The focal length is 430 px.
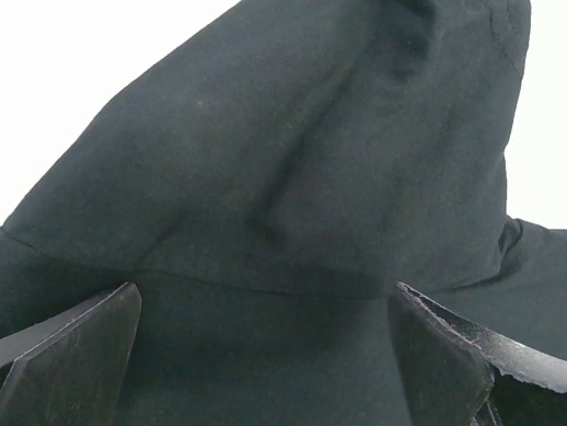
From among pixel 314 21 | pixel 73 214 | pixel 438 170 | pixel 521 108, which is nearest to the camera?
pixel 73 214

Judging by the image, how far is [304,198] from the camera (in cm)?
14.7

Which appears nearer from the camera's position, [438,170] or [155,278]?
[155,278]

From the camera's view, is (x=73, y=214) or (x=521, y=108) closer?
(x=73, y=214)

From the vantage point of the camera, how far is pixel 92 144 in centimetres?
12.1

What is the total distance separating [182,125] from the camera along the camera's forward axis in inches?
4.91

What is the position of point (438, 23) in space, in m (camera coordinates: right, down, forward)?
(0.055, -0.067, 0.151)

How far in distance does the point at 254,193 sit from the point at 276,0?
0.064m

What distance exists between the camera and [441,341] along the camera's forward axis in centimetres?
9.7

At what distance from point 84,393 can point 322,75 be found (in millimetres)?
117

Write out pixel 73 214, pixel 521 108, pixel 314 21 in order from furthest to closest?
1. pixel 521 108
2. pixel 314 21
3. pixel 73 214

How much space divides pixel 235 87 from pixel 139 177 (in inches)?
1.57

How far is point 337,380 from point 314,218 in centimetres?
6.3

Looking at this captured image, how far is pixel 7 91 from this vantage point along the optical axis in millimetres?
142

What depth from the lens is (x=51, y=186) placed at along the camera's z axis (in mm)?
118

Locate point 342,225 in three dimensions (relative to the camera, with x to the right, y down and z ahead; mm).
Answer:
(20, 4, 149)

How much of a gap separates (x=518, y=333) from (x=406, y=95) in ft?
0.379

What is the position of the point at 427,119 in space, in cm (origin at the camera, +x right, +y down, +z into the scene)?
(5.3, -3.5, 15.8)

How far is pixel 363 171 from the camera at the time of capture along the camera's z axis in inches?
5.92

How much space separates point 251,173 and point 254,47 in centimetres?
3.9

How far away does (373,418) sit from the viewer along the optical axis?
163 millimetres

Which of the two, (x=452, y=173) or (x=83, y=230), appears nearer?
(x=83, y=230)

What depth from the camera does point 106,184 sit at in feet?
0.393
